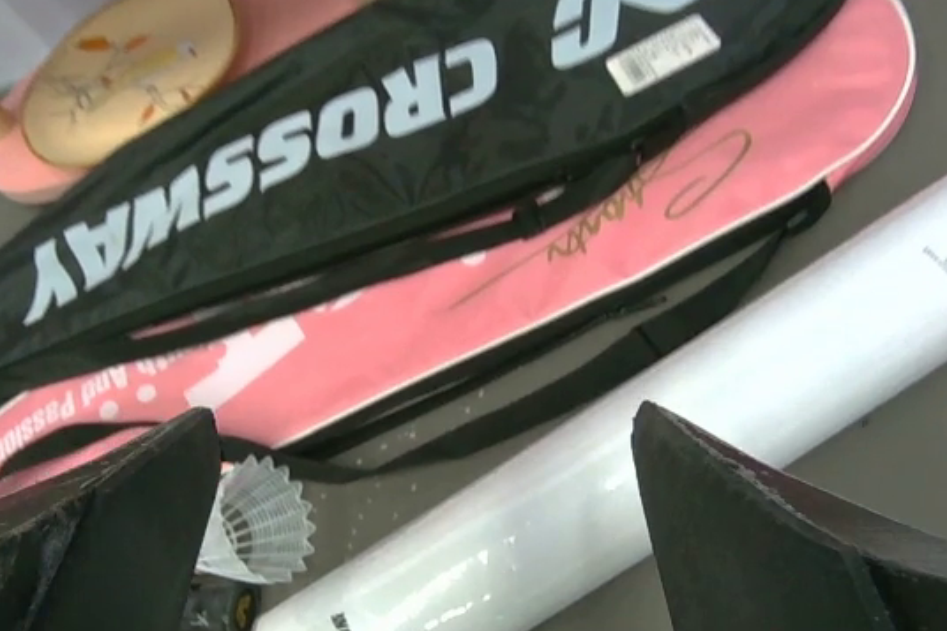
1. Find the small white label and give the pixel.
(x=656, y=60)
2. Is a black bag in the frame?
yes
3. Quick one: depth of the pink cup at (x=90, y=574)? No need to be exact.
I don't see the pink cup anywhere in the frame.
4. Locate the pink bag with one point.
(x=765, y=163)
5. What's the range from the camera to the white tube at (x=569, y=506)? No need to be exact.
277 mm
